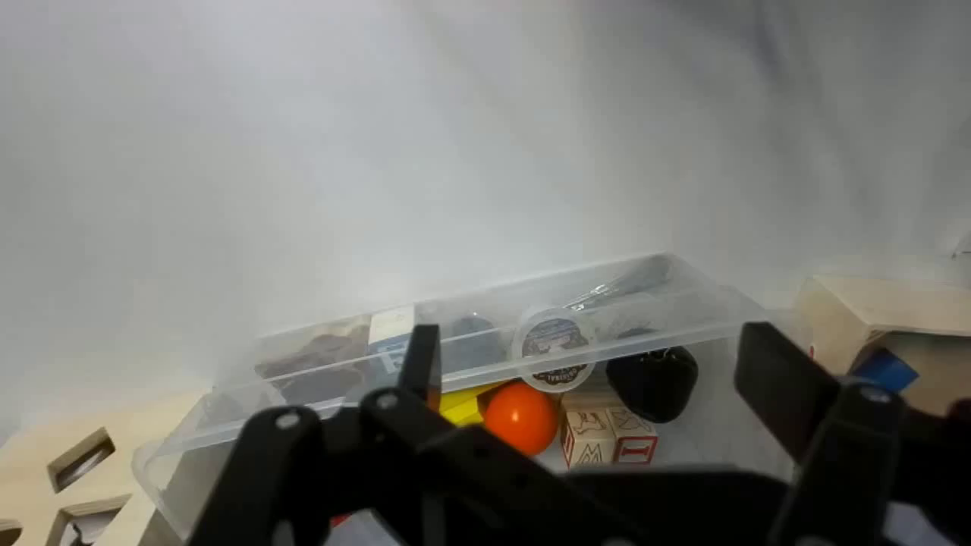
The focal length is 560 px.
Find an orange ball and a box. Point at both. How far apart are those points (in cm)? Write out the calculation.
Orange ball: pixel (520, 419), depth ≈ 37.5 cm
Box: pixel (910, 299), depth ≈ 36.9 cm
Difference across the image ≈ 27.0 cm
Depth difference = 37.5 − 36.9 = 0.6 cm
Total distance = √(difference across the image² + depth difference²) = √(27.0² + 0.6²) = 27.0 cm
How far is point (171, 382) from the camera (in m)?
0.387
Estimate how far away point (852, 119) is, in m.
0.329
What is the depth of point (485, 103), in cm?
30.5
